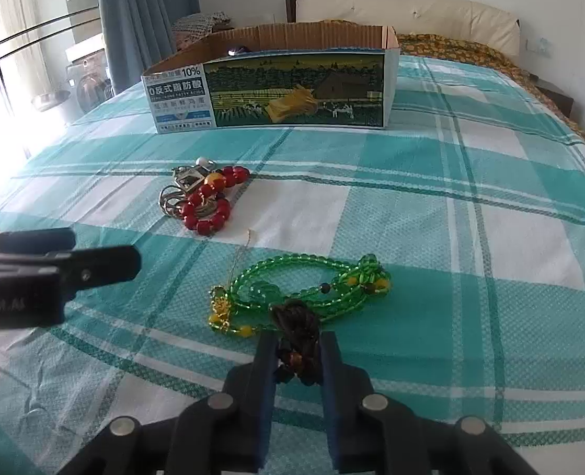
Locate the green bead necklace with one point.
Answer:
(301,279)

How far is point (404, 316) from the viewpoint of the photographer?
0.150m

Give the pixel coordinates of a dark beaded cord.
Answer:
(297,337)

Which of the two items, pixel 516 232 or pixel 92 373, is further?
pixel 516 232

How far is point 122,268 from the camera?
0.459 feet

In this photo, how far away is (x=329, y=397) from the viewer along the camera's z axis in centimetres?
7.8

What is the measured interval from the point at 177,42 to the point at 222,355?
2.350 metres

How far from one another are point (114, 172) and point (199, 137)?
0.337 ft

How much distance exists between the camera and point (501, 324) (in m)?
0.137

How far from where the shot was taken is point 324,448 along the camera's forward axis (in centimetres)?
10.7

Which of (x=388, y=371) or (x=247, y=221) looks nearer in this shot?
(x=388, y=371)

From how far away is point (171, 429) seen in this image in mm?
68

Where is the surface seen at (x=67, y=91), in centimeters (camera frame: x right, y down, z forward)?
(-201.5, -134.5, 213.8)

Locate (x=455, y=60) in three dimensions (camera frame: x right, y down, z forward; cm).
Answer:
(103.3, -115.1, 163.7)

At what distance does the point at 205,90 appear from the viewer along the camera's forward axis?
0.316 meters

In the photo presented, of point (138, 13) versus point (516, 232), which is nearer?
point (516, 232)

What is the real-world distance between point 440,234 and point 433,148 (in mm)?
126

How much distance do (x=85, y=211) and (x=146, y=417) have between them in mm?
212

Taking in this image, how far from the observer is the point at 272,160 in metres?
0.278
